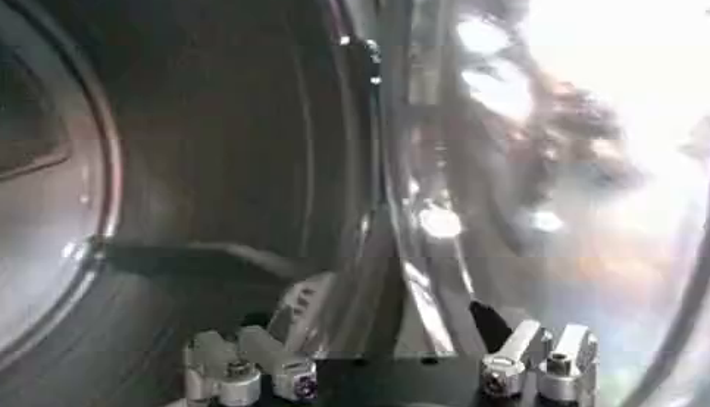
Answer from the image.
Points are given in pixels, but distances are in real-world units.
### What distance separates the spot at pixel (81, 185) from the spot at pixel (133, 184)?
93 millimetres

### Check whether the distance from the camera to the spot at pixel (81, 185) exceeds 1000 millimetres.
No

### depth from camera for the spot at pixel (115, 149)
866 millimetres

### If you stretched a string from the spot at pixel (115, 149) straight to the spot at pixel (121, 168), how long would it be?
36 millimetres

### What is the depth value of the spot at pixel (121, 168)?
865 millimetres

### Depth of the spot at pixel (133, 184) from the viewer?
861 millimetres

